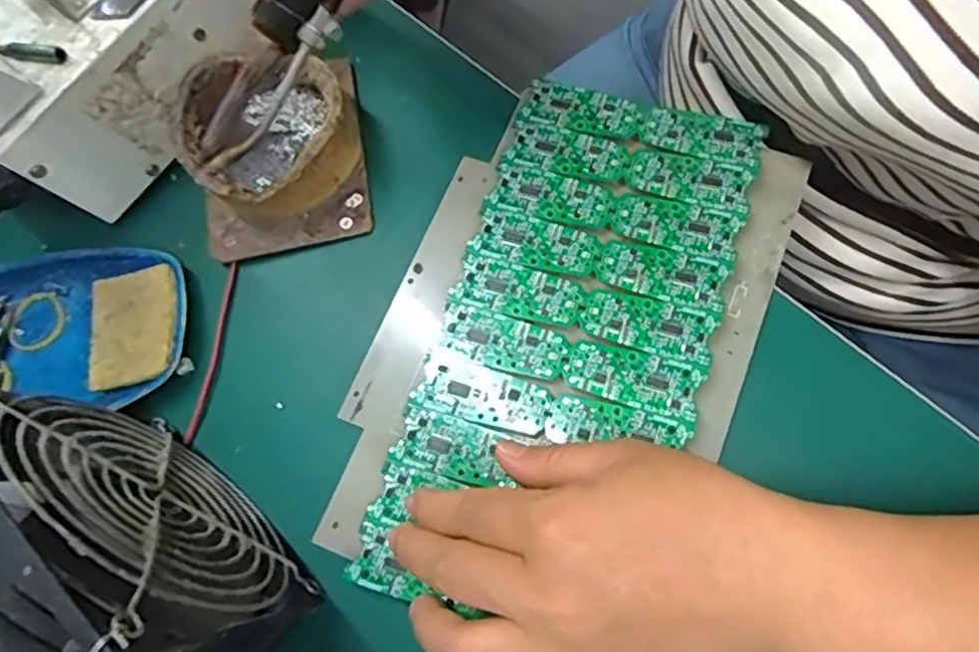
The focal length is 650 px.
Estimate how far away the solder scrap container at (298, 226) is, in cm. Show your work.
Endpoints: (328, 59), (328, 241)
Actual size ≈ 9.3 cm
Size in pixels = 241 - 59 = 182 px
Depth = focal length × actual size / size in pixels = 650 × 9.3 / 182 = 33.2 cm
